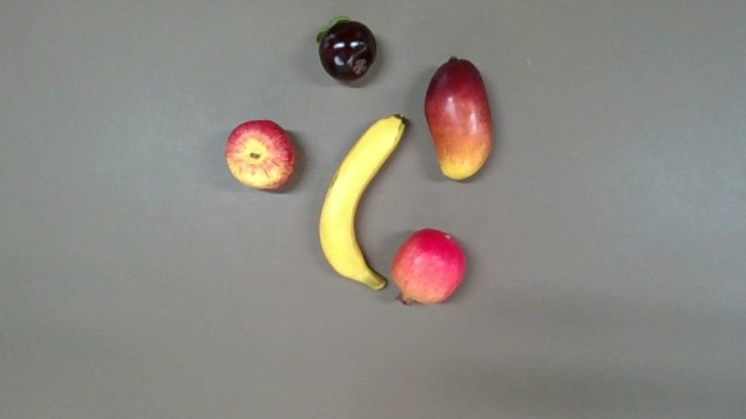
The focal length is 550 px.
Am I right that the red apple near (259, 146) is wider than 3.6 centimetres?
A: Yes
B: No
A
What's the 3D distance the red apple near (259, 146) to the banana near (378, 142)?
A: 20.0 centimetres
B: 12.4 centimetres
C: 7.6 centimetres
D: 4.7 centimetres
B
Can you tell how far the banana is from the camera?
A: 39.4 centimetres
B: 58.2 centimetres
B
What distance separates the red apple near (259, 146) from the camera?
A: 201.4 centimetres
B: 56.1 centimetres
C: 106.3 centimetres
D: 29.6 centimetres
B
